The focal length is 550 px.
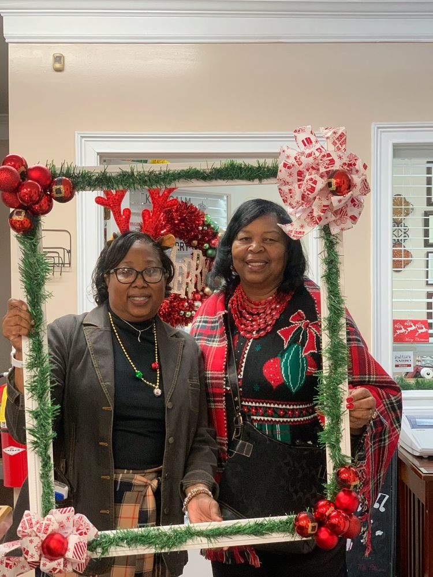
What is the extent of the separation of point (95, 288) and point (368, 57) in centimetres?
208

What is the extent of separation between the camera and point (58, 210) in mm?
1353

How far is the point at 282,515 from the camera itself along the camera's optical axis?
1.23 metres

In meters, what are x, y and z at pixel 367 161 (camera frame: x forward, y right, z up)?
(2.71, 0.74, 0.62)

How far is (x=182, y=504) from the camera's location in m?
1.17

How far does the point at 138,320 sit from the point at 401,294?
196 centimetres

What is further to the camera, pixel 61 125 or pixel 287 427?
pixel 61 125

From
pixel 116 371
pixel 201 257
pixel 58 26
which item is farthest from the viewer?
pixel 58 26

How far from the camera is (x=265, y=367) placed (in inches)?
49.6

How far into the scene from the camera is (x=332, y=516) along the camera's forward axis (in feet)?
3.88

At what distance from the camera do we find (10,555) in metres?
1.12

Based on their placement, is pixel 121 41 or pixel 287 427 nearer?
pixel 287 427

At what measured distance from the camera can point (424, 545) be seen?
2.16m

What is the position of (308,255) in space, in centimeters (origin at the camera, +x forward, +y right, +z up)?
(140, 23, 8)

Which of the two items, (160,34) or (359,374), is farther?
(160,34)

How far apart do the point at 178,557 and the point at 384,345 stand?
180 cm

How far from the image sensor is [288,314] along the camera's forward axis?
1.31 metres

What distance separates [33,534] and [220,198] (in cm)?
81

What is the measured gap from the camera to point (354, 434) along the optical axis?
4.47ft

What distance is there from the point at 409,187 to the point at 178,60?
4.32 feet

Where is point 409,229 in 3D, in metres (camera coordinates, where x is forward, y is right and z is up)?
(2.82, 0.98, 0.30)

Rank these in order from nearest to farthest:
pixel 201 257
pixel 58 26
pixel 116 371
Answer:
pixel 116 371 < pixel 201 257 < pixel 58 26

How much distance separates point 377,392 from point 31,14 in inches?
92.6
